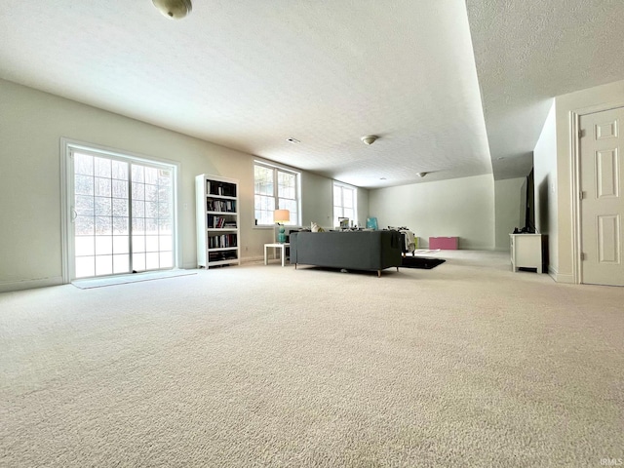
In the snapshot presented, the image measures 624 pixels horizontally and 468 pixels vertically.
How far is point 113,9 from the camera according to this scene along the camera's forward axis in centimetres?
222

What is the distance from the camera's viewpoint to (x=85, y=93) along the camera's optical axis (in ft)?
11.6

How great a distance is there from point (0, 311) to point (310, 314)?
2.74 metres

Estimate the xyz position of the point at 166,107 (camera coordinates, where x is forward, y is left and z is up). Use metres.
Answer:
(3.94, 2.14, 1.86)

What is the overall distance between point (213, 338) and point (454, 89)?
3.99m

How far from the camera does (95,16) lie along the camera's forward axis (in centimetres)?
229

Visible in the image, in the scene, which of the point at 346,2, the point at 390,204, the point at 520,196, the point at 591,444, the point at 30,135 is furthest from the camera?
the point at 390,204

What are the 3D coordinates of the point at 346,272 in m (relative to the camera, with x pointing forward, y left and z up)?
(4.36, -0.56, -0.63)

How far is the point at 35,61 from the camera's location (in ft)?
9.41

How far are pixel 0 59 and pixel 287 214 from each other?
174 inches

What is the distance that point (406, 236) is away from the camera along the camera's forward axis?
6.27 m

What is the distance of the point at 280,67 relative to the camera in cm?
301

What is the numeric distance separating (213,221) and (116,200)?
5.17 ft

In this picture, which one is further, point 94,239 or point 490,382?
point 94,239

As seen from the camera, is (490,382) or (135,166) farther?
(135,166)

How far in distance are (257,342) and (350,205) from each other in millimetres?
9170

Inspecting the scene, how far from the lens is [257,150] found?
6.00 metres

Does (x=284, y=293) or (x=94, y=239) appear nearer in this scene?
(x=284, y=293)

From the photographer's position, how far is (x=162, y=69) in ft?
9.87

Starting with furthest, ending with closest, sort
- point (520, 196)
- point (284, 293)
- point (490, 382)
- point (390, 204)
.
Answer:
point (390, 204), point (520, 196), point (284, 293), point (490, 382)

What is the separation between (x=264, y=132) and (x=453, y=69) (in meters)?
3.10

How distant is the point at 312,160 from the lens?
6.83 meters

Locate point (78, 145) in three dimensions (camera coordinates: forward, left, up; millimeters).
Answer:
(3852, 3353, 1267)
